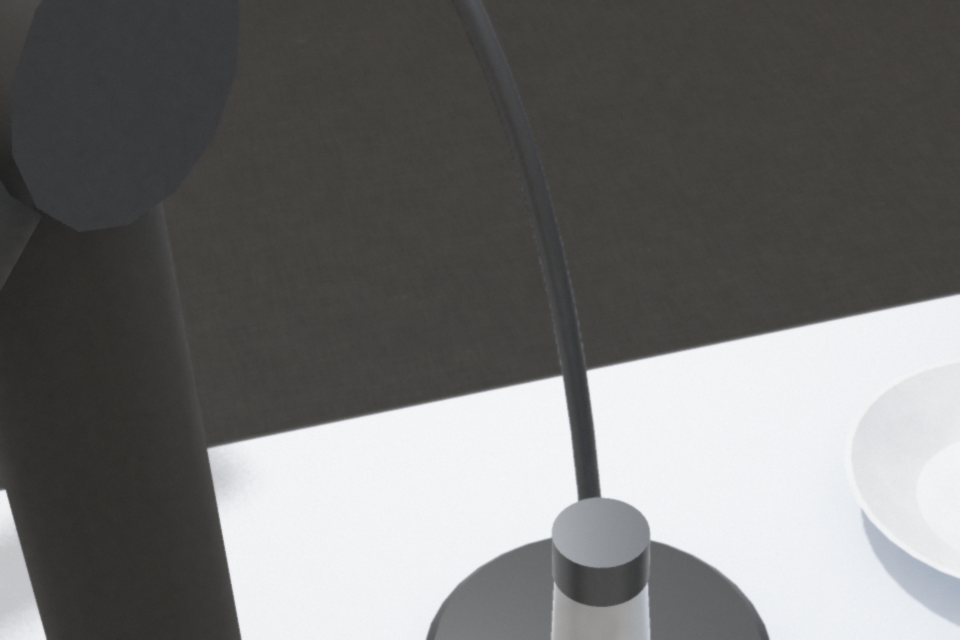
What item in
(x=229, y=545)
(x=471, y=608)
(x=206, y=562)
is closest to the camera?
(x=206, y=562)

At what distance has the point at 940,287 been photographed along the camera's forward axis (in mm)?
2136

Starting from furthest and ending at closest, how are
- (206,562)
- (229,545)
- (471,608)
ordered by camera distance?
(229,545) → (471,608) → (206,562)

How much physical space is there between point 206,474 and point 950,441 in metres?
0.56

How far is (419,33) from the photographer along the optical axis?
2568mm

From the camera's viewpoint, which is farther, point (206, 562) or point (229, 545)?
point (229, 545)

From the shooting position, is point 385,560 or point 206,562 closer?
point 206,562

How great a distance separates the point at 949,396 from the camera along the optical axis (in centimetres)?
98.7

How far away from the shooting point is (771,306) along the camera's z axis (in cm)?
212.2

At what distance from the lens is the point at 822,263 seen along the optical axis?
2175 millimetres

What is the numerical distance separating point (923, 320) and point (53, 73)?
0.74m

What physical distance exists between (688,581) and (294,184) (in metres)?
1.48

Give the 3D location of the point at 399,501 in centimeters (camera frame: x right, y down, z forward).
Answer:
(-3.8, 8.6, 96.7)

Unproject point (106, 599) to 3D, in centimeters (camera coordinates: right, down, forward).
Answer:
(-9.1, 6.8, 50.1)

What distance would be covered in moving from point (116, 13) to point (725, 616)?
21.45 inches

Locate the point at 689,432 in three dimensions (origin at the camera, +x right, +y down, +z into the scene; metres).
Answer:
(0.102, 0.055, 0.997)

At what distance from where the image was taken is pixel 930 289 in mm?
2134

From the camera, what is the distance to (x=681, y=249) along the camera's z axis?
7.227ft

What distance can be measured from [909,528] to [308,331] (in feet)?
4.11

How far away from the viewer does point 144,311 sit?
45.7 cm

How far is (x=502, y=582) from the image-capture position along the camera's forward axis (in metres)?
0.90

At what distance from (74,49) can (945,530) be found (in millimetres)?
631

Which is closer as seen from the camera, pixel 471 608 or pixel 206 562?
pixel 206 562
